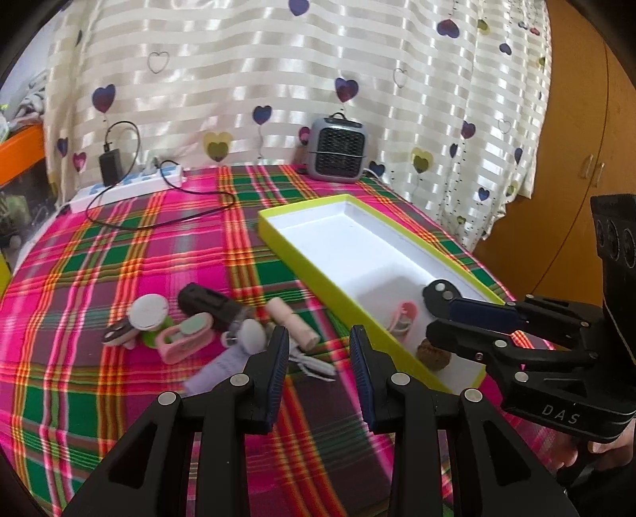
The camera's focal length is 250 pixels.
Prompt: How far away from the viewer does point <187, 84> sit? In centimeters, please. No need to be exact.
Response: Around 33 cm.

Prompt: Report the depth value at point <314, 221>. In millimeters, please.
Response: Around 338 mm.

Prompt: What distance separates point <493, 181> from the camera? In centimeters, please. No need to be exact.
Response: Its depth is about 65 cm.

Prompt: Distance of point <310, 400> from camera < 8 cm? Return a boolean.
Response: False

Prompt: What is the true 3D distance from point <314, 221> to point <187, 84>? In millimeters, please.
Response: About 396 mm apart.

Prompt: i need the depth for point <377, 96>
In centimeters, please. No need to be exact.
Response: Approximately 46 cm.

